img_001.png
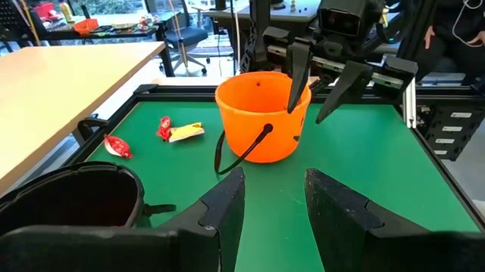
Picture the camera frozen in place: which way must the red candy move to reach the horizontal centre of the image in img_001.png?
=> right
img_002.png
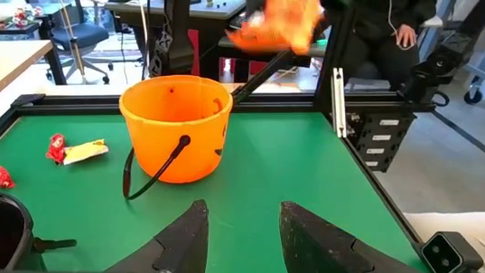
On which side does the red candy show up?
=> left
